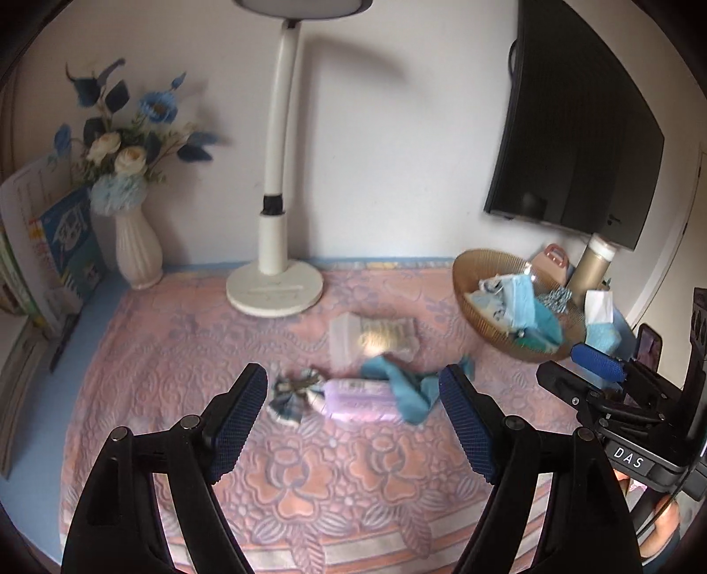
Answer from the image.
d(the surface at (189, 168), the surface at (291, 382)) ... 37.6 centimetres
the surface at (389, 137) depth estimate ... 40.8 centimetres
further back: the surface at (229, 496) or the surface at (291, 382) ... the surface at (291, 382)
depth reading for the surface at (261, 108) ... 33.3 centimetres
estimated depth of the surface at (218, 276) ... 48.9 centimetres
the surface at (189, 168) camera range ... 35.8 centimetres
